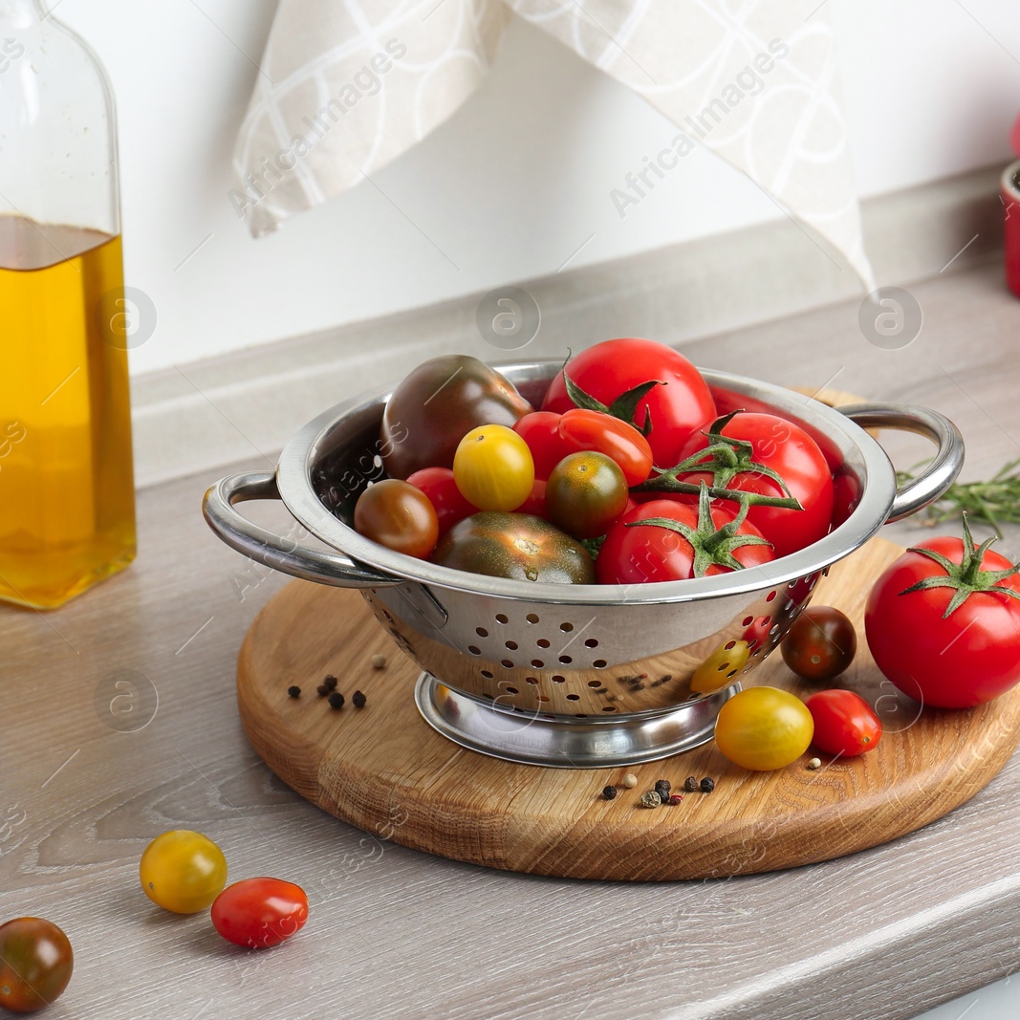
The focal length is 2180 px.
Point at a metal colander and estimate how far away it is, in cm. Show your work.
Location: (576, 630)
Endpoints: (240, 551), (949, 484)
Size in the image = √((949 - 240)² + (551 - 484)²) = 712 px
True size ≈ 25.2 cm
Distance = focal length × true size / size in the image = 2180 × 25.2 / 712 = 77.2 cm
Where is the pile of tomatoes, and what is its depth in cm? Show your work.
Location: (589, 471)
Endpoints: (382, 462), (832, 485)
Size in the image = √((832 - 382)² + (485 - 462)²) = 451 px
True size ≈ 16.4 cm
Distance = focal length × true size / size in the image = 2180 × 16.4 / 451 = 79.3 cm
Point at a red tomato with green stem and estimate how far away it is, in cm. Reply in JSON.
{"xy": [952, 622], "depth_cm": 79.9}
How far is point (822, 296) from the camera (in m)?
1.292
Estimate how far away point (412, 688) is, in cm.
84.7
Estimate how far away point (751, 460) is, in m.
0.794
